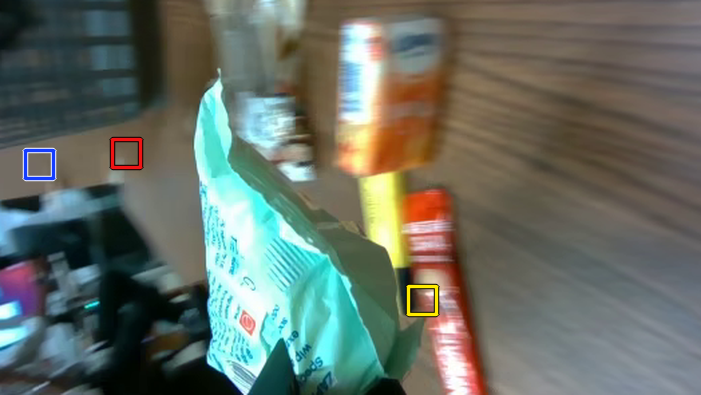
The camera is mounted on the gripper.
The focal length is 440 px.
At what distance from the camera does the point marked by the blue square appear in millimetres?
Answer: Around 796 mm.
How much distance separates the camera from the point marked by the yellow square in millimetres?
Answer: Around 277 mm.
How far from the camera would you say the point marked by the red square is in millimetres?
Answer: Around 789 mm.
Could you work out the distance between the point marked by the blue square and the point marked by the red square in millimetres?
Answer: Around 175 mm.
